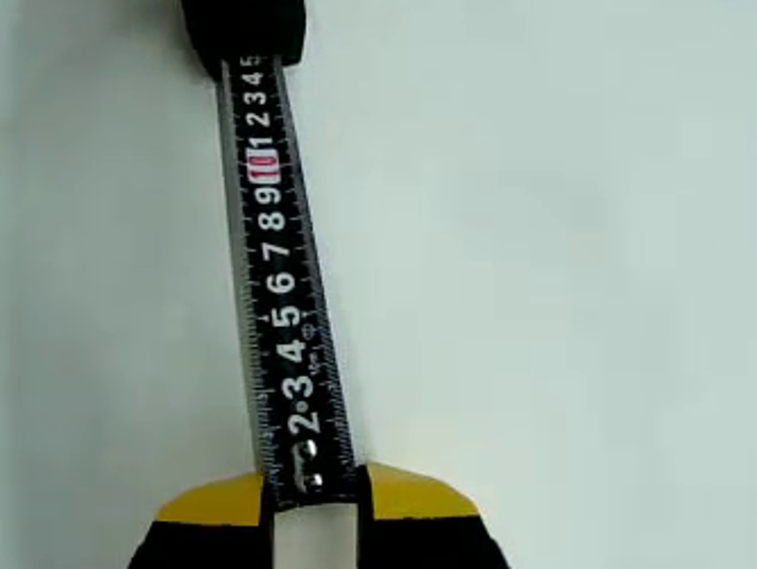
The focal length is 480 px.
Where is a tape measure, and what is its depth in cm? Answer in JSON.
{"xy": [304, 440], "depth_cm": 11.7}
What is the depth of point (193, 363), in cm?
13.8
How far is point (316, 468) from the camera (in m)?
0.113
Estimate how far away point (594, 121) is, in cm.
16.5
